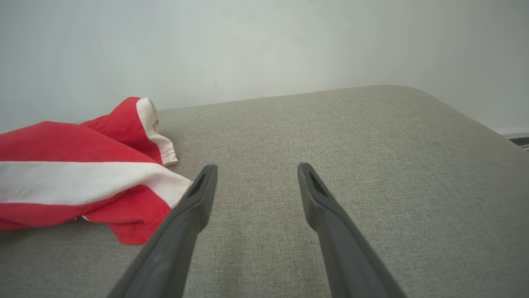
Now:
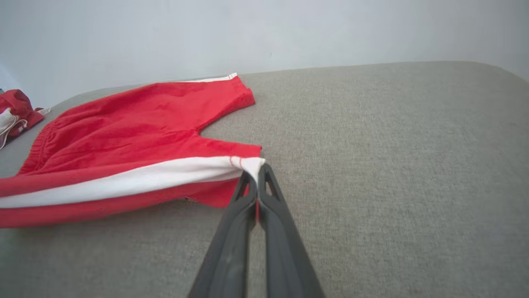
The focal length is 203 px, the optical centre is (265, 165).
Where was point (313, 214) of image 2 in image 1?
[271, 272]
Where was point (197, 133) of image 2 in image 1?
hidden
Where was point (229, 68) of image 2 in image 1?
[173, 102]
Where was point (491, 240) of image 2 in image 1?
[442, 270]
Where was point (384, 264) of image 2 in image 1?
out of view
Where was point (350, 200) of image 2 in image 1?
[307, 247]
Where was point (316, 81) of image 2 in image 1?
[261, 116]
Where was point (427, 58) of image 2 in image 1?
[357, 85]
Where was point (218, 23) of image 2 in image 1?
[156, 58]
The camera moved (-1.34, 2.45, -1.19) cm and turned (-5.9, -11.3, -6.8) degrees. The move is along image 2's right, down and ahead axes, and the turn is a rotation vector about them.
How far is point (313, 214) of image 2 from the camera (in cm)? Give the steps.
Same point in image 1: (271, 272)
Lens distortion: small
Corrected for the turn = (271, 272) rotated by (5.9, 11.3, 6.8) degrees = (299, 251)
Parallax in y = 251 - 214 = 37 px
Pixels from centre = 251 - 165 = 86 px
Depth = (focal length × move down - pixels from centre × move ahead) / parallax = (203 × 2.45 - 86 × (-1.19)) / 37 = (497.35 - (-102.34)) / 37 = 599.69 / 37 = 16.2 cm
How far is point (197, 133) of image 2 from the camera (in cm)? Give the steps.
Same point in image 1: hidden, so can't triangulate
Depth by eye ≈ 25.5 cm
